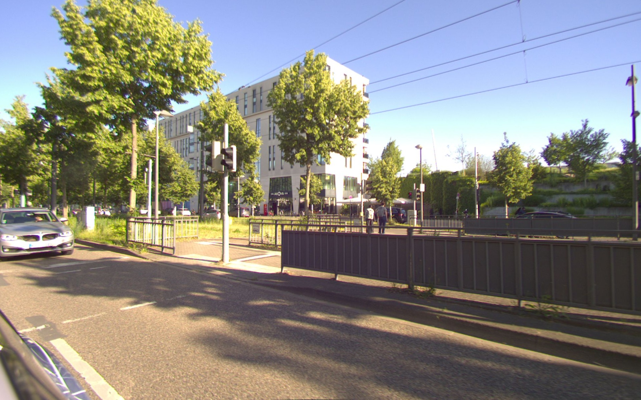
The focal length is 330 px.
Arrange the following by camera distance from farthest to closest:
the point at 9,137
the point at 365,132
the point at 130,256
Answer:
the point at 9,137, the point at 365,132, the point at 130,256

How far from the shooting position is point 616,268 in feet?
11.6

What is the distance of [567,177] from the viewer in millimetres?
39053

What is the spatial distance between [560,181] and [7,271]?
47.5m

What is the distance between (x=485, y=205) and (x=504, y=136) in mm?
8830

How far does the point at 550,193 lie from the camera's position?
36.8m

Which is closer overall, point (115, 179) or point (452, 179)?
point (115, 179)

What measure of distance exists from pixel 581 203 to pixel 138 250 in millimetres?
39994

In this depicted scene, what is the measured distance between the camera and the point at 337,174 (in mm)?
55926

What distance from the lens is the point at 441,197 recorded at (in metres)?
50.6

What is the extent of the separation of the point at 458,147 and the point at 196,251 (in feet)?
158

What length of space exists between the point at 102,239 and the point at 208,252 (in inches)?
210

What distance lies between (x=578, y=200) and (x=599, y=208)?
176 centimetres

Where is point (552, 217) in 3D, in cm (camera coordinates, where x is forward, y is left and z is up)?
(1413, -1004, -77)

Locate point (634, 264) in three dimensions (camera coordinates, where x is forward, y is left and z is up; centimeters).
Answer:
(342, -327, -65)

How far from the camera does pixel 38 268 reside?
818cm

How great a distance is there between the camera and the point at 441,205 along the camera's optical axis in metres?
50.6

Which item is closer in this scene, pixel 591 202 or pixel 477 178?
pixel 591 202

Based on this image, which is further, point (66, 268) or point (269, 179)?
point (269, 179)

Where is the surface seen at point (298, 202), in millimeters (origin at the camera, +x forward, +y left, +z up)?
(57553, 2885, -669)

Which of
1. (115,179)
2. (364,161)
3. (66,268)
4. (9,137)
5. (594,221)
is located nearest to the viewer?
(66,268)

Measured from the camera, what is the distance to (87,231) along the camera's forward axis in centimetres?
1507

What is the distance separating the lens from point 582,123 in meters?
35.7
